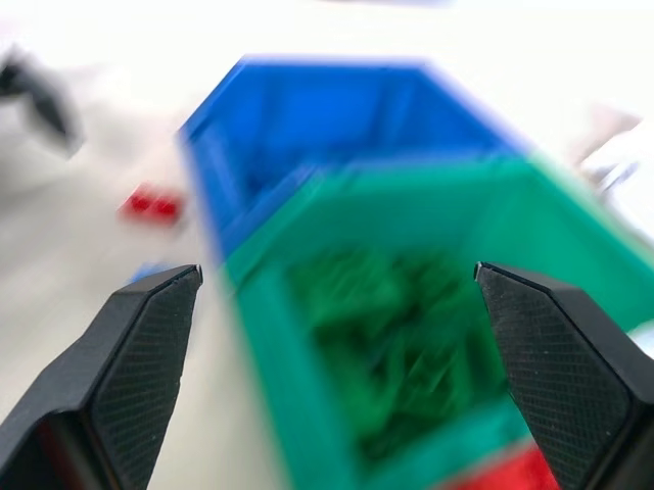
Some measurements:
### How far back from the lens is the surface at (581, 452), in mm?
64 millimetres

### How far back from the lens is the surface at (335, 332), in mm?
175 millimetres

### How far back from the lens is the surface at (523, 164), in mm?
214 millimetres

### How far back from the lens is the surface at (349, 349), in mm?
176 millimetres

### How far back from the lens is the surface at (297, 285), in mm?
175 millimetres

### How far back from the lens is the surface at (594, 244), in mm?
198 millimetres

